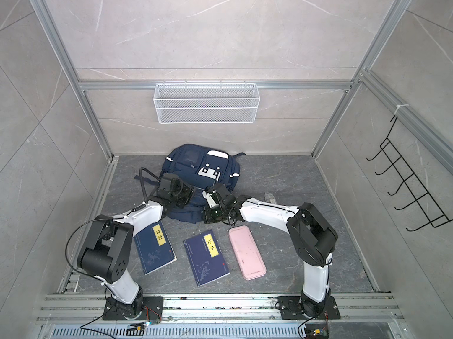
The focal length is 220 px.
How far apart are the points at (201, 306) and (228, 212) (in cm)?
36.3
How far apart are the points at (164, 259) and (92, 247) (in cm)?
42.5
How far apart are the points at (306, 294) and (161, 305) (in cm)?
48.0
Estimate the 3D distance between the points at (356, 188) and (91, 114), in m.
1.281
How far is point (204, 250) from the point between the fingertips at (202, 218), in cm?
13.2
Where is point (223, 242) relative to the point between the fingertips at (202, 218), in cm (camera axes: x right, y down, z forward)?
8.8, 9.7, -2.0
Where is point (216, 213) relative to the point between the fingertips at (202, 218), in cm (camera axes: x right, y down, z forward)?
5.3, -4.4, -12.4
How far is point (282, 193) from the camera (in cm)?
107.4
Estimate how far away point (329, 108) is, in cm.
104.4
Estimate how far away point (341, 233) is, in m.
0.940
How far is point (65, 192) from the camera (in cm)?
86.3
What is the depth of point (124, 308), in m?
0.685
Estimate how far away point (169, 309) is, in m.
0.763
